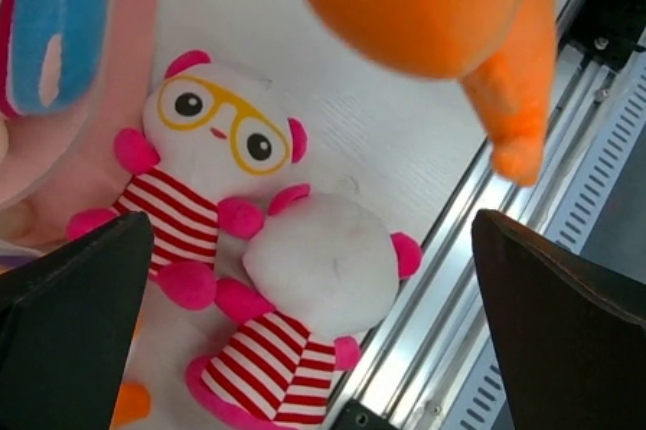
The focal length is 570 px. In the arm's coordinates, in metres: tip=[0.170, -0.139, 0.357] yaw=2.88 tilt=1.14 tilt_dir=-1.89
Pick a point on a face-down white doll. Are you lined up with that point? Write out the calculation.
Face-down white doll: pixel (320, 269)
Where the gripper would land if lowered straight down: (262, 276)
Gap right in the image: about 0.042 m
Gap up in the image: about 0.006 m
Image right, in the arm's axes = (cos(yaw), sin(yaw)) = (cos(2.88), sin(2.88)) = (-0.966, 0.259)
Image up, in the arm's axes = (-sin(yaw), cos(yaw)) = (-0.259, -0.966)
Move = gap right * image right + gap up * image up = 0.042 * (-0.966, 0.259) + 0.006 * (-0.259, -0.966) = (-0.042, 0.005) m
Target = tip + move = (0.170, -0.139) + (-0.042, 0.005) = (0.128, -0.134) m
Length of the move = sqrt((-0.042)^2 + 0.005^2) = 0.042 m
Lined up (within 0.02 m)? 0.042 >= 0.02, so no
